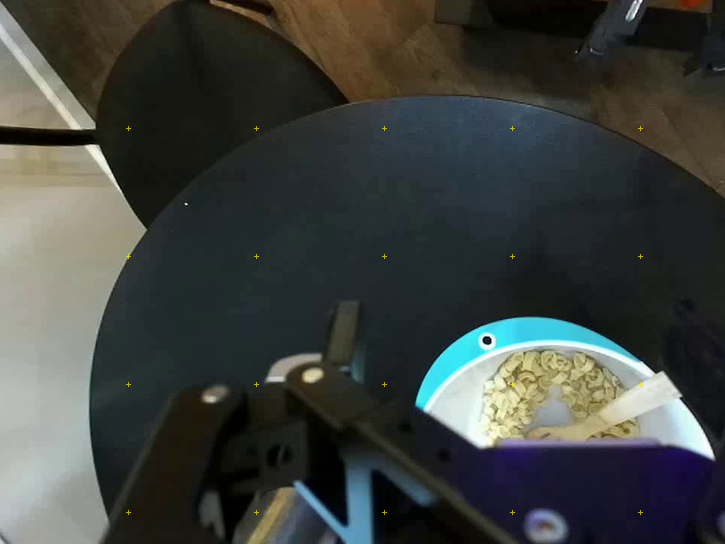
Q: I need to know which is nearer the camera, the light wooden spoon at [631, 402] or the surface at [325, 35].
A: the light wooden spoon at [631, 402]
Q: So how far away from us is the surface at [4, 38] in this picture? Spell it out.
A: one hundred seventy-seven centimetres
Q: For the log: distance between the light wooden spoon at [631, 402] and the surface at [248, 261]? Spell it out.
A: fifty centimetres
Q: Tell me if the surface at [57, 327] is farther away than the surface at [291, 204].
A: yep
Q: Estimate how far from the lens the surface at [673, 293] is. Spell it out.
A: fifty-nine centimetres
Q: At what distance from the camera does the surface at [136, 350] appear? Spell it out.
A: eighty-five centimetres
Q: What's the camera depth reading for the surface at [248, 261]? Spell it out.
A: seventy-six centimetres
